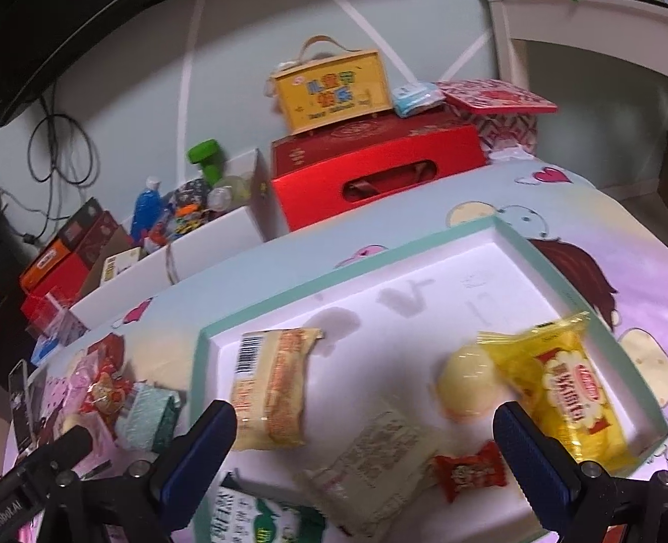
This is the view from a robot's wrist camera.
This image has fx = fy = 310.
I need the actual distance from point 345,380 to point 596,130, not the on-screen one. The direct distance between point 345,380 and point 596,130 works out to 113.4 cm.
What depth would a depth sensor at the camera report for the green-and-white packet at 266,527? Looking through the camera, the green-and-white packet at 266,527 is about 12.6 cm away.
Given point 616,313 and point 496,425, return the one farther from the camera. Depth comparison of point 616,313 and point 496,425: the farther is point 616,313.
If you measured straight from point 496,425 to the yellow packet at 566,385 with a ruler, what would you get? The straight-line distance between point 496,425 and the yellow packet at 566,385 is 5.4 cm.
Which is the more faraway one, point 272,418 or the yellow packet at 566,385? Of the pair point 272,418 and the yellow packet at 566,385, the one farther out is point 272,418.
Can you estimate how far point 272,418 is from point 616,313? The direct distance between point 616,313 and point 272,418 works out to 26.1 cm.
